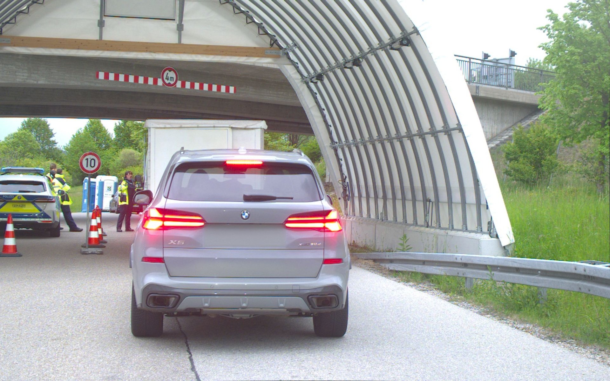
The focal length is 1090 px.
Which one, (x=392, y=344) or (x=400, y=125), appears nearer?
(x=392, y=344)

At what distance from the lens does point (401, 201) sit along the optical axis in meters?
23.8

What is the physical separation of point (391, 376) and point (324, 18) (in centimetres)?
1534

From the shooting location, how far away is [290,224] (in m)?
9.24

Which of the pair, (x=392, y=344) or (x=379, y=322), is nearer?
(x=392, y=344)

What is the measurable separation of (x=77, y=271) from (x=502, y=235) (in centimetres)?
680

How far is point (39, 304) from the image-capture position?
491 inches

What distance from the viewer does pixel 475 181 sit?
19.0 m

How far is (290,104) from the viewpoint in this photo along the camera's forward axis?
4979cm

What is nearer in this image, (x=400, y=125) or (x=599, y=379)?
(x=599, y=379)

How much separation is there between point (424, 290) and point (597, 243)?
265 cm

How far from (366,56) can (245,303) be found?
13743 millimetres

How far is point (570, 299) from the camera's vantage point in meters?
12.5

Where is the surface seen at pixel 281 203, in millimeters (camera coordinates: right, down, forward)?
(-186, 145, 9599)

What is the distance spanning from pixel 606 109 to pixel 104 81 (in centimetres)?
1836

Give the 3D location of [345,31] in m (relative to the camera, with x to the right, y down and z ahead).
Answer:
(0.87, -3.13, 22.17)

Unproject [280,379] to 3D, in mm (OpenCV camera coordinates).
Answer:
(-175, 1473, 8354)

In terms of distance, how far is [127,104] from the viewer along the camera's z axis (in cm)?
4483

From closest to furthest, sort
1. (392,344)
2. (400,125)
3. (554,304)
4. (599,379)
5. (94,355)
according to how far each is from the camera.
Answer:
1. (599,379)
2. (94,355)
3. (392,344)
4. (554,304)
5. (400,125)

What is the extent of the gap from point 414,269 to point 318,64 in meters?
9.54

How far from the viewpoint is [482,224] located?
1923 cm

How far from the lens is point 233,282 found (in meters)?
9.16

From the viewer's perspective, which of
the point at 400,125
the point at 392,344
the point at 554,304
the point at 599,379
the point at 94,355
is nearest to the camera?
the point at 599,379
